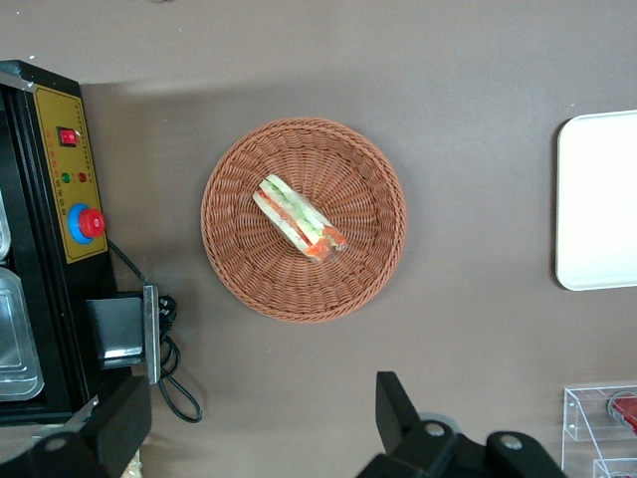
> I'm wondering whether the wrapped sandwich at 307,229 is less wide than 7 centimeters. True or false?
true
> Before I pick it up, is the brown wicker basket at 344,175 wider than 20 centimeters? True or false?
true
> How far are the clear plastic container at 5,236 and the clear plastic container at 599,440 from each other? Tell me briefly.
About 95.3 centimeters, straight-line.
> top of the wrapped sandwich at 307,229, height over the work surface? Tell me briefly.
Its top is 11.7 centimeters up.
